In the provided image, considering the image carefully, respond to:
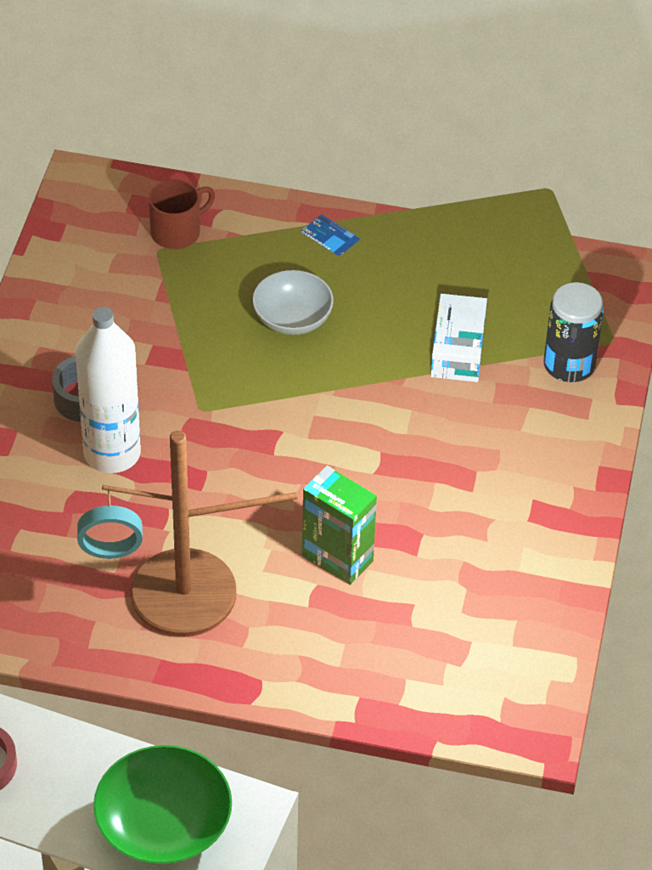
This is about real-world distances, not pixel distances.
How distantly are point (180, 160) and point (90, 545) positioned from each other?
213.0cm

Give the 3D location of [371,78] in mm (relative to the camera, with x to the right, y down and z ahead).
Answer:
(102, -801, 5971)

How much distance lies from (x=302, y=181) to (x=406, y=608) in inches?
79.28

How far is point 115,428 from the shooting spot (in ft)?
13.11

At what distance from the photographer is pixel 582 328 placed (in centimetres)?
410.6

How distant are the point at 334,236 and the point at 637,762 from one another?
114.8cm

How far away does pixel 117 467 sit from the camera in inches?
160.10

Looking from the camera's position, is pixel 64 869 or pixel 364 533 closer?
pixel 64 869

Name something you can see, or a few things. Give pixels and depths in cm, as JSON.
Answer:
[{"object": "card", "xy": [330, 234], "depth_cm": 440.9}, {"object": "mug", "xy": [177, 212], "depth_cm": 443.0}]

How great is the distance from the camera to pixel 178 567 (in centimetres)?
386.1

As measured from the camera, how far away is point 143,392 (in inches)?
164.57

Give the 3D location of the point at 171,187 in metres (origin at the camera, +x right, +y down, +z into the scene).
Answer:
(-0.256, -0.409, 4.384)

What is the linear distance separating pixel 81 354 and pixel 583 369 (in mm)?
816

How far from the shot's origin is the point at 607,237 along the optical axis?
18.582ft

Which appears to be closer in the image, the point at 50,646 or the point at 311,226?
the point at 50,646

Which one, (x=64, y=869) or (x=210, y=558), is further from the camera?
(x=210, y=558)

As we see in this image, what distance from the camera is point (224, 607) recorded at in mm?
3897

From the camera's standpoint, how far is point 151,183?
14.699ft
